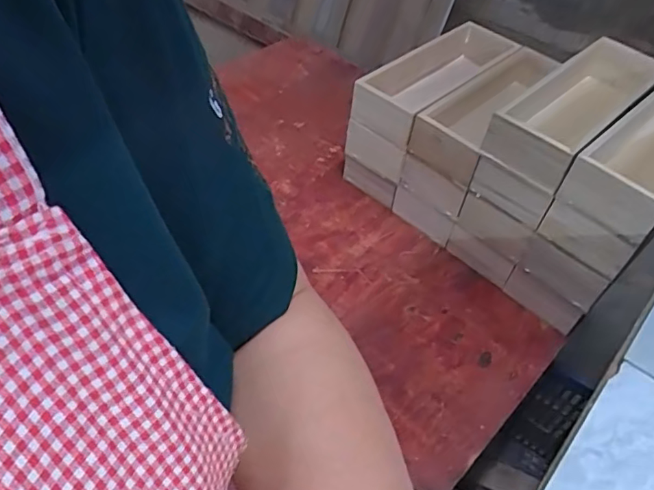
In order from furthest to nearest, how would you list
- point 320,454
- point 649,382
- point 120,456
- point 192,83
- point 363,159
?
1. point 363,159
2. point 649,382
3. point 320,454
4. point 192,83
5. point 120,456

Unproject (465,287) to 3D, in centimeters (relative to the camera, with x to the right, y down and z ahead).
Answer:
(19.4, 6.0, 77.0)

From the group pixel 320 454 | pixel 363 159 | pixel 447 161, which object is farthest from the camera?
pixel 363 159

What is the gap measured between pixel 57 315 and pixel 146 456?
0.047 metres

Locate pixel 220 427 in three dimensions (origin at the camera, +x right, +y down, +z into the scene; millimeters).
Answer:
(-35, 61, 182)

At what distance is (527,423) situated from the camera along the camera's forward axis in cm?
105.2

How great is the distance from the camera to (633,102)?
0.671m

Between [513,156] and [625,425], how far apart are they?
33.1 cm

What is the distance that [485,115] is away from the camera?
34.02 inches

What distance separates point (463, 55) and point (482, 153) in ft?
1.084

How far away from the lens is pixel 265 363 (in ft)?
0.807

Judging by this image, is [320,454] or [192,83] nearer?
[192,83]

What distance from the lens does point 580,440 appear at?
0.384m

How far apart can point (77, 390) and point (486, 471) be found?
41.17 inches

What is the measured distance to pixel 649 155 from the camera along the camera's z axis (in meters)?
0.697

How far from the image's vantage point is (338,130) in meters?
1.067

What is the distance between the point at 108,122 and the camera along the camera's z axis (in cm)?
15.2

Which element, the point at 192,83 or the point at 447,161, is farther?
the point at 447,161

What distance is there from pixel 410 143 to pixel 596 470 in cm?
48.1

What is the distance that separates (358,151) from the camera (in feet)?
2.745

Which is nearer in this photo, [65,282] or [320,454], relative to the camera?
[65,282]

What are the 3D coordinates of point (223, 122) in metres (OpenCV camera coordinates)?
(-0.040, -0.048, 0.215)

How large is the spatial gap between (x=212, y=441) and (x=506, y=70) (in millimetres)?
816
